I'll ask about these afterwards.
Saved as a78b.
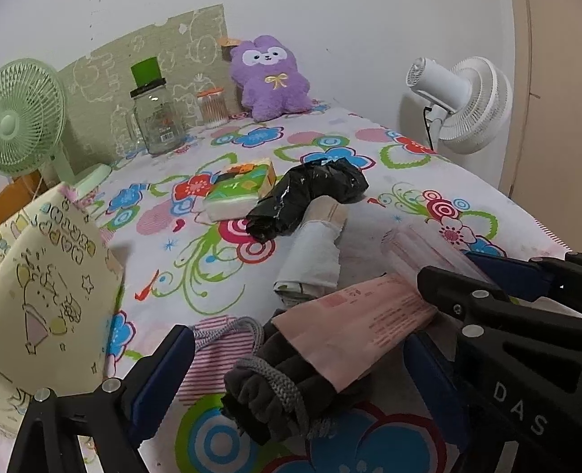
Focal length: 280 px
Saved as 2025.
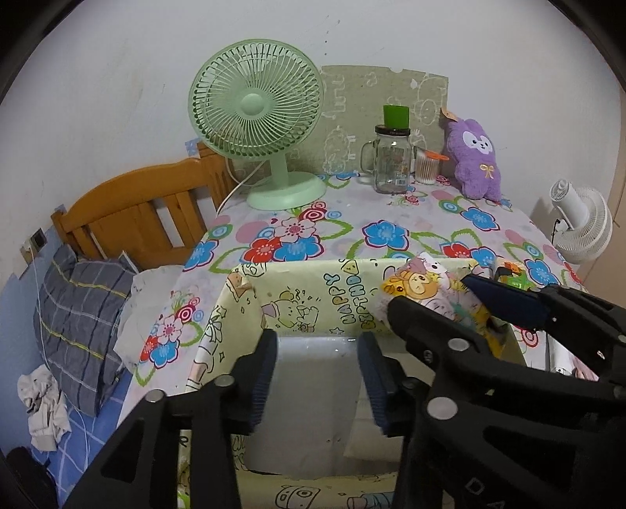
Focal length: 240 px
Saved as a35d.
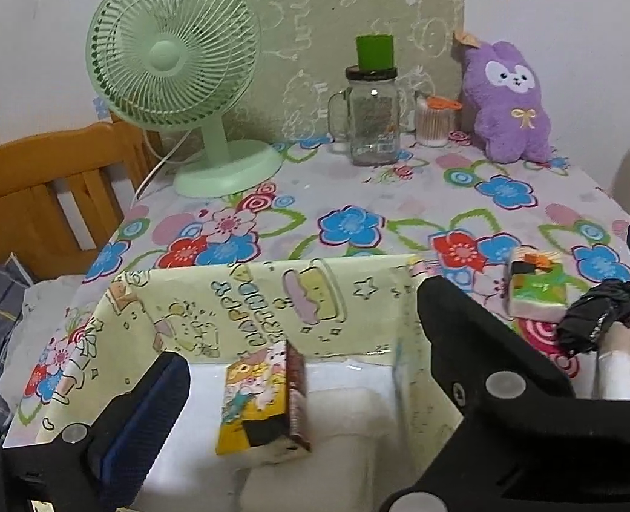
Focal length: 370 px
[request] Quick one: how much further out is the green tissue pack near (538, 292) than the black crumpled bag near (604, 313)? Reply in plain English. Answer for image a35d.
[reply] The front-to-back separation from the black crumpled bag near (604, 313) back to the green tissue pack near (538, 292) is 0.041 meters.
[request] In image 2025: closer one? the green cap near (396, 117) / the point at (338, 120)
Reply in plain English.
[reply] In the depth comparison of the green cap near (396, 117) and the point at (338, 120), the closer one is the green cap near (396, 117).
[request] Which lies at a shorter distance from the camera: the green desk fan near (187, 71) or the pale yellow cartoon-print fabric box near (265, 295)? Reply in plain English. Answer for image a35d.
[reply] In the depth comparison of the green desk fan near (187, 71) and the pale yellow cartoon-print fabric box near (265, 295), the closer one is the pale yellow cartoon-print fabric box.
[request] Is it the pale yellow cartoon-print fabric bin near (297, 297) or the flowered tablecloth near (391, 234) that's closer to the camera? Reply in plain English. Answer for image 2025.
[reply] Weighing the pale yellow cartoon-print fabric bin near (297, 297) against the flowered tablecloth near (391, 234) for camera distance, the nearer is the pale yellow cartoon-print fabric bin.
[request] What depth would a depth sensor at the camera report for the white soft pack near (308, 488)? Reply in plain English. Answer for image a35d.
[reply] Looking through the camera, the white soft pack near (308, 488) is about 0.159 meters away.
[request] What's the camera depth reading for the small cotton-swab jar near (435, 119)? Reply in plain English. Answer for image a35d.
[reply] Seen from the camera, the small cotton-swab jar near (435, 119) lies at a depth of 0.526 meters.
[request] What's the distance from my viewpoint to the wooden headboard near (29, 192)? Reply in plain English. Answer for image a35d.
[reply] The depth of the wooden headboard near (29, 192) is 0.633 meters.
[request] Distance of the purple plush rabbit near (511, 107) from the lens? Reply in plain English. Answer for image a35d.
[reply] The picture puts the purple plush rabbit near (511, 107) at a depth of 0.466 meters.
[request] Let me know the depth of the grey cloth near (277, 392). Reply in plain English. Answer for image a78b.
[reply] The distance between the lens and the grey cloth near (277, 392) is 0.084 meters.
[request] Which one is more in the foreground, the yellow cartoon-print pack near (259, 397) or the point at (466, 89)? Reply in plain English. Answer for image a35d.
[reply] Measured from the camera, the closer of the yellow cartoon-print pack near (259, 397) and the point at (466, 89) is the yellow cartoon-print pack near (259, 397).
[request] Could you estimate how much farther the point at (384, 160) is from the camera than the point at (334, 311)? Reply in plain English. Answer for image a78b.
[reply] From the viewpoint, the point at (384, 160) is farther than the point at (334, 311) by approximately 0.172 meters.
